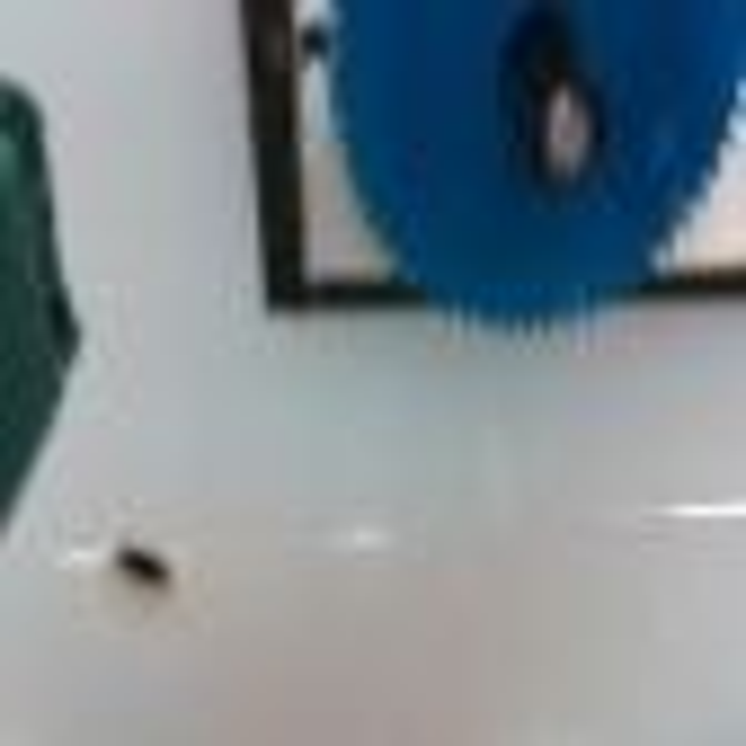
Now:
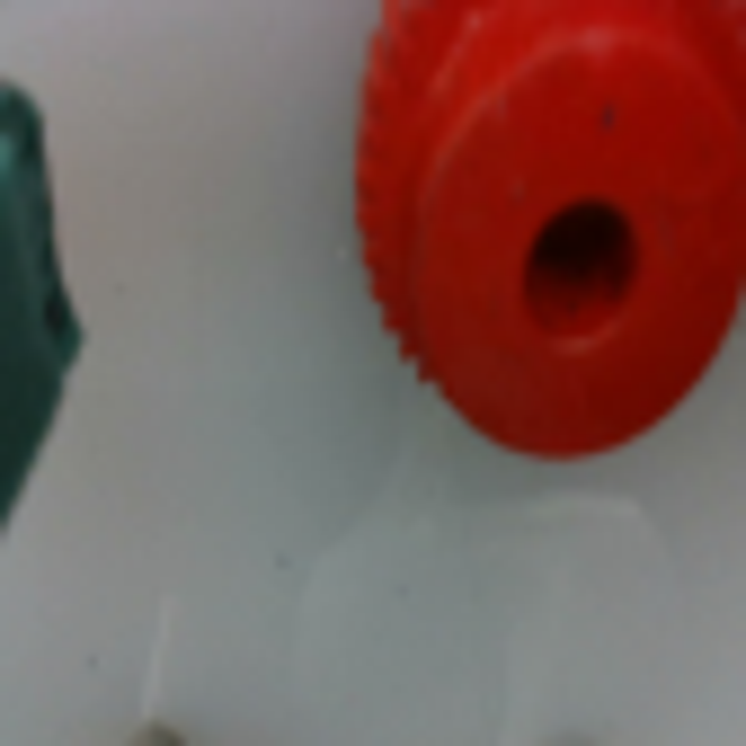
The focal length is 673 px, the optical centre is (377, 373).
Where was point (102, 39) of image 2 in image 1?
out of view
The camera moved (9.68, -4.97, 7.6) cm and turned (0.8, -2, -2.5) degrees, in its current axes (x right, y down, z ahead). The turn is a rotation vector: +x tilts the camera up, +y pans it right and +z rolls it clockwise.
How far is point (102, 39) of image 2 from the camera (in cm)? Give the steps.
Same point in image 1: out of view, so can't triangulate
Estimated depth ≈ 16.7 cm
